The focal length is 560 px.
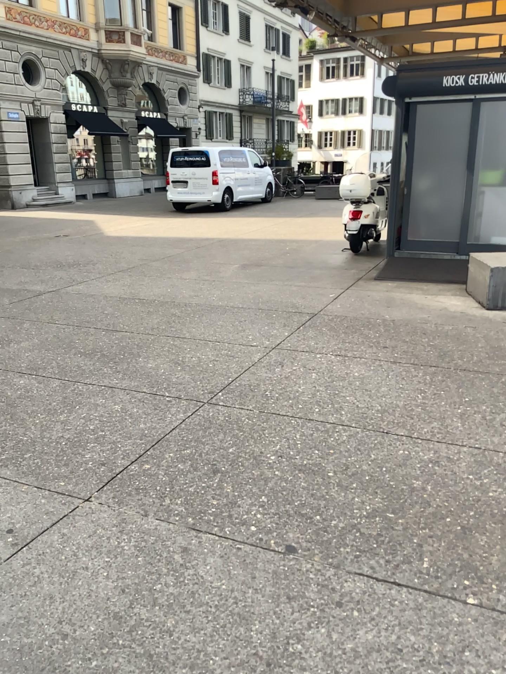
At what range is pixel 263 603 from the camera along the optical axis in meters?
1.88

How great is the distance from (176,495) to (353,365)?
1841 mm

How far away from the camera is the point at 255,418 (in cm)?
321

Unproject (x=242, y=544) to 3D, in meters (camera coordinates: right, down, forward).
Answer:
(-0.04, 0.84, 2.17)

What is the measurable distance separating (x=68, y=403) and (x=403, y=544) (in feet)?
7.33

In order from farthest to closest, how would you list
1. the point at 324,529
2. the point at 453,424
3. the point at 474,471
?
1. the point at 453,424
2. the point at 474,471
3. the point at 324,529

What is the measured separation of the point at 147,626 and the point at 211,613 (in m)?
0.21

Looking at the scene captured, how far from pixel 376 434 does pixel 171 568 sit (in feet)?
4.52

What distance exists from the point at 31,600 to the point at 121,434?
1.22 m

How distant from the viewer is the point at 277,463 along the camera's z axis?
274 centimetres

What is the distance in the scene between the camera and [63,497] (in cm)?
250

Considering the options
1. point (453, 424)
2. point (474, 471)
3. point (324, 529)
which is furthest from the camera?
point (453, 424)

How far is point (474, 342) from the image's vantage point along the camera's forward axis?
435 centimetres

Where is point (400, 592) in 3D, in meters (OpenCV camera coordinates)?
(0.51, 0.90, 1.91)

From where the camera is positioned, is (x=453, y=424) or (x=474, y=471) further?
(x=453, y=424)

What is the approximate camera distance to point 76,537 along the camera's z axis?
2.22 m

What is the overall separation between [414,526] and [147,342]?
9.23 ft

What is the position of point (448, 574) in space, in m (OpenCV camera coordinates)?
(0.70, 0.87, 1.98)

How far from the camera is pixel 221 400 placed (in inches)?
136

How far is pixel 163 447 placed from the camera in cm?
292

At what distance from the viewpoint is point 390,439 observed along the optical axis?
9.57 ft
